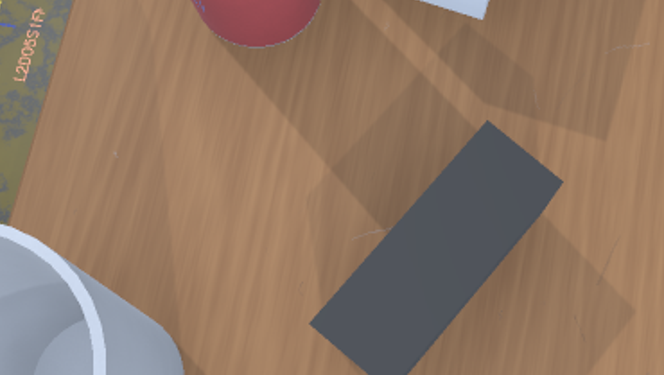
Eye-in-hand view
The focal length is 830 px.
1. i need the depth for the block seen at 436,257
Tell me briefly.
Looks like 27.8 cm.
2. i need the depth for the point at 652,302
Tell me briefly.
Looks like 31.7 cm.
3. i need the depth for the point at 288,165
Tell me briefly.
Looks like 34.6 cm.
